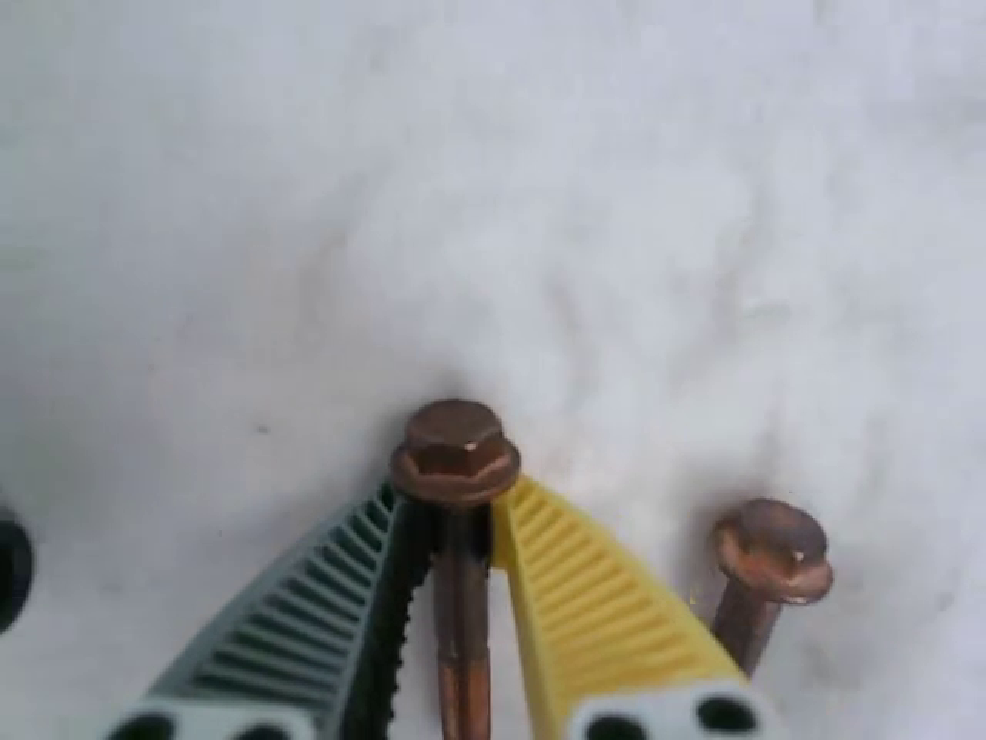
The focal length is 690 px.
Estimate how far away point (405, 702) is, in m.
0.146
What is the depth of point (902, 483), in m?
0.134
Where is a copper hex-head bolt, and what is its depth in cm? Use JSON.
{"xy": [772, 546], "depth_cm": 12.6}
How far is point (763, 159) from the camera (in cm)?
11.4
